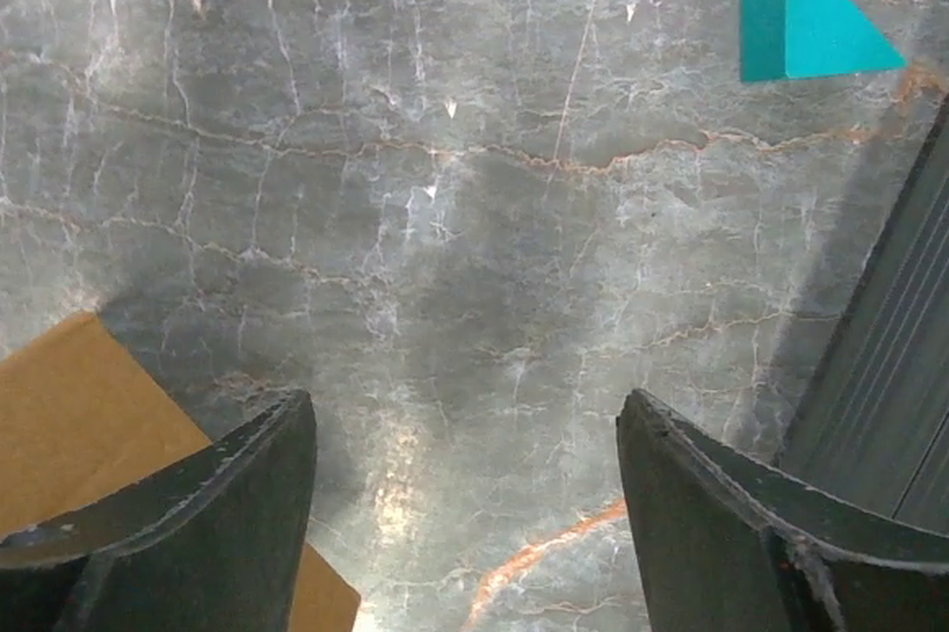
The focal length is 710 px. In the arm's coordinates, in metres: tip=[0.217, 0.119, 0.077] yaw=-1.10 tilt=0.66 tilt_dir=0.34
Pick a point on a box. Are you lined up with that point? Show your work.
Box: pixel (62, 423)
Spot straight below the gripper: (446, 324)
Error right in the picture ≈ -0.093 m
Error up in the picture ≈ -0.011 m
Picture right, in the arm's axes = (cos(yaw), sin(yaw)) = (cos(-1.10), sin(-1.10)) = (0.454, -0.891)
Picture up, in the arm's axes = (-sin(yaw), cos(yaw)) = (0.891, 0.454)
Move = error right × picture right + error up × picture up = -0.093 × (0.454, -0.891) + (-0.011) × (0.891, 0.454) = (-0.052, 0.078) m
New position = tip + move = (0.217, 0.119) + (-0.052, 0.078) = (0.165, 0.197) m
Distance to move = √((-0.052)² + 0.078²) = 0.094 m
Lined up (within 0.02 m)? 0.094 ≥ 0.02, so no
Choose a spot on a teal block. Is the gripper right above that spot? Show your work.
Teal block: pixel (807, 31)
Spot straight below the gripper: (446, 324)
Error right in the picture ≈ 0.091 m
Error up in the picture ≈ 0.083 m
Picture right, in the arm's axes = (cos(yaw), sin(yaw)) = (cos(-1.10), sin(-1.10)) = (0.454, -0.891)
Picture up, in the arm's axes = (-sin(yaw), cos(yaw)) = (0.891, 0.454)
Move = error right × picture right + error up × picture up = 0.091 × (0.454, -0.891) + 0.083 × (0.891, 0.454) = (0.115, -0.043) m
New position = tip + move = (0.217, 0.119) + (0.115, -0.043) = (0.332, 0.076) m
Distance to move = √(0.115² + (-0.043)²) = 0.123 m
Lined up (within 0.02 m)? 0.123 ≥ 0.02, so no
